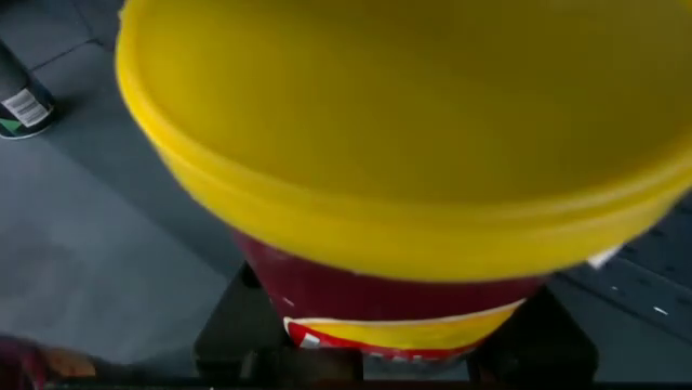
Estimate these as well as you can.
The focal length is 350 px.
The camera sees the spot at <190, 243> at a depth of thirty-one centimetres.
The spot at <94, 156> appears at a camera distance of thirty-seven centimetres.
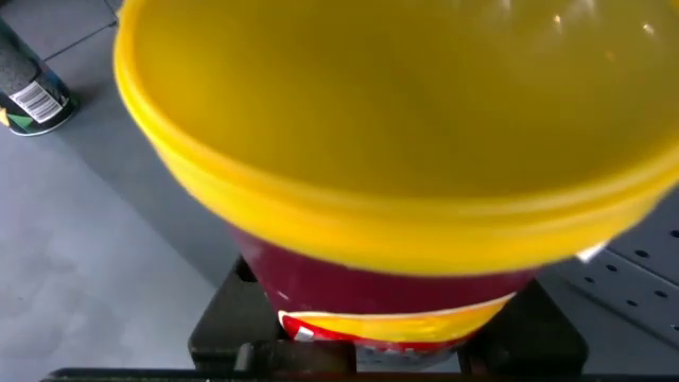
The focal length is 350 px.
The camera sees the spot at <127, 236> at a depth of twenty-seven centimetres.
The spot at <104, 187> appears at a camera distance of thirty centimetres.
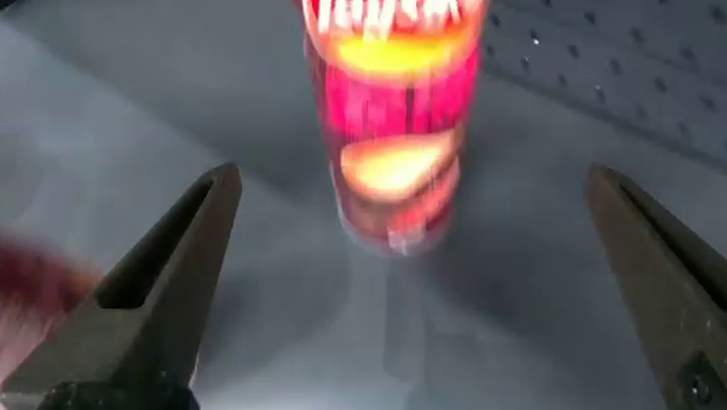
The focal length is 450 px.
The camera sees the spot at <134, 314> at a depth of eight centimetres.
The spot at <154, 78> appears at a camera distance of thirty-two centimetres.
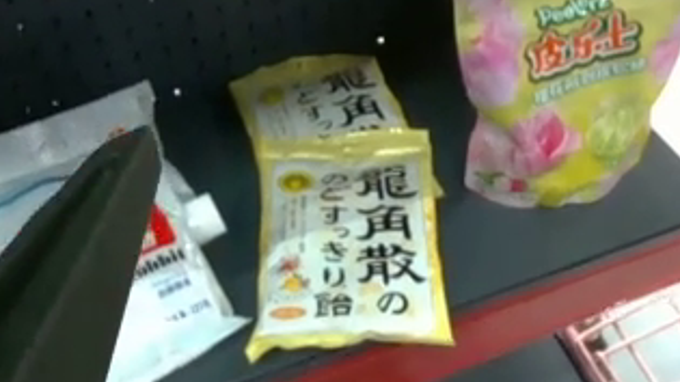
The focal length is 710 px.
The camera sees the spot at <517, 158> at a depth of fifty-one centimetres.
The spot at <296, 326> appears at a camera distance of forty-five centimetres.
